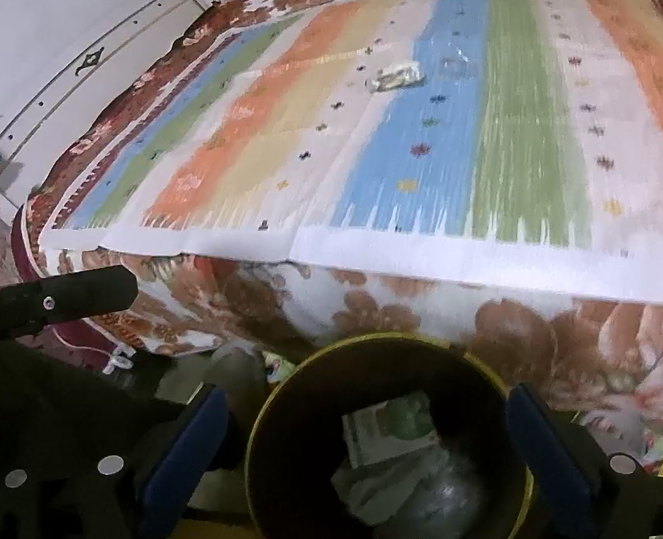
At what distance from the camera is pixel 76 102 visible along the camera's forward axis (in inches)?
37.97

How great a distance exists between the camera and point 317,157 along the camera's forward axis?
1.423 ft

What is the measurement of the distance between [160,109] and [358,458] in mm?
865

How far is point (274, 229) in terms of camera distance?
38.2 cm

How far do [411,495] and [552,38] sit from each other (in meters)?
0.702

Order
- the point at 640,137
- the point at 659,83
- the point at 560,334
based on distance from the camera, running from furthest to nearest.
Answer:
1. the point at 659,83
2. the point at 640,137
3. the point at 560,334

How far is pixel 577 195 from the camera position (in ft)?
0.923

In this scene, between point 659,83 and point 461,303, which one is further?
point 659,83

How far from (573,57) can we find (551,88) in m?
0.114

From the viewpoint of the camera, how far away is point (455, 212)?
31.2 cm

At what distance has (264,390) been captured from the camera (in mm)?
630

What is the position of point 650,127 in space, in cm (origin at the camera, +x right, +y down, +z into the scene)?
(35.5, -16.9, 29.7)

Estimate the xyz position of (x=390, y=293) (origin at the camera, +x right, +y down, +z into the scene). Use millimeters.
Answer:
(50, 20, 321)

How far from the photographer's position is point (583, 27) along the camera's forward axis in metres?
0.467

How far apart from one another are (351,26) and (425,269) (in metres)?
0.673

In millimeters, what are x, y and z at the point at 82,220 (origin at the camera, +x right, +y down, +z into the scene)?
(-473, -97, 609)

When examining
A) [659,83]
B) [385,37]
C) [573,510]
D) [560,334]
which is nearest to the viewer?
[573,510]

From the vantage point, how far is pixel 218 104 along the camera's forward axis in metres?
0.677

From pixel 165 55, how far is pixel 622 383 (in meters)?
1.549

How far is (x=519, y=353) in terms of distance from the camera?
0.291 m

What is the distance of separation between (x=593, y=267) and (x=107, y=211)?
0.685 m

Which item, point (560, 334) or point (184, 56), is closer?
point (560, 334)

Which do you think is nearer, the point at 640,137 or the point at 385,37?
the point at 640,137
